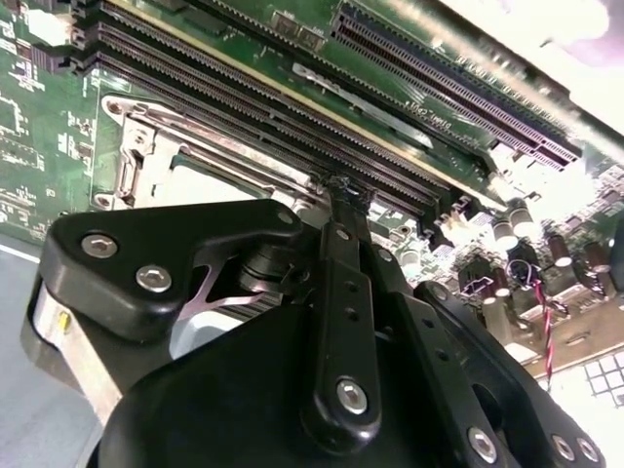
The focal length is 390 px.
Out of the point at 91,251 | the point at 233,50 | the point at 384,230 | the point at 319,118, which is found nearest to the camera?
the point at 91,251

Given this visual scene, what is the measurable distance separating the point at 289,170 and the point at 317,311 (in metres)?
0.082

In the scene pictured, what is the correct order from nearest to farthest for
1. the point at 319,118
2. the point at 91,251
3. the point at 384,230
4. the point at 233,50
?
the point at 91,251 → the point at 233,50 → the point at 319,118 → the point at 384,230

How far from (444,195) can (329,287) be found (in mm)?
81

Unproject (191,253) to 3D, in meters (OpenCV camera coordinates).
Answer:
(-0.025, 0.005, 0.083)

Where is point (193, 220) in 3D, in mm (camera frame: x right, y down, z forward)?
(-28, -3, 92)

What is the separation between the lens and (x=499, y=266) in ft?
0.580

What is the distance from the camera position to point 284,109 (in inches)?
5.27

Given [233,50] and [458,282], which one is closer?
[233,50]

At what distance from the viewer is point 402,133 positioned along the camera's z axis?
112mm

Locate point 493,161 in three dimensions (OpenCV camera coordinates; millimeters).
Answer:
(64, -25, 135)

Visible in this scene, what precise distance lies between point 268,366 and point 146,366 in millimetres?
21

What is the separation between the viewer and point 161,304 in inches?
2.69

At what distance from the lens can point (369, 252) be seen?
0.400ft

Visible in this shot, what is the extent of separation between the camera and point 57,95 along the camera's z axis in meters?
0.144

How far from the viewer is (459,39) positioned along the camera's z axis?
4.39 inches

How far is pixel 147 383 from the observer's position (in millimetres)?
58

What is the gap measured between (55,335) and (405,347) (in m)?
0.072

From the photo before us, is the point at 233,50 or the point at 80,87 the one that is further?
the point at 80,87

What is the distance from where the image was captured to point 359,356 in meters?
0.071

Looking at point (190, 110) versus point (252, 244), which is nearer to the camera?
point (252, 244)

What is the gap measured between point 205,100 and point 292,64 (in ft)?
0.132

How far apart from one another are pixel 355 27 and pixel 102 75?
0.300ft
